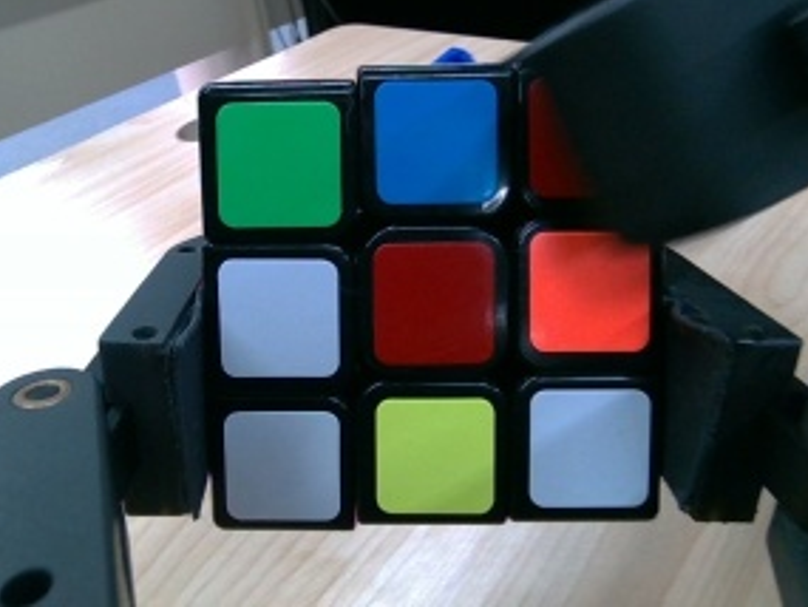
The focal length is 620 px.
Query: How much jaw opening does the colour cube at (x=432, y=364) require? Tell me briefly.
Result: 2.4 in wide.
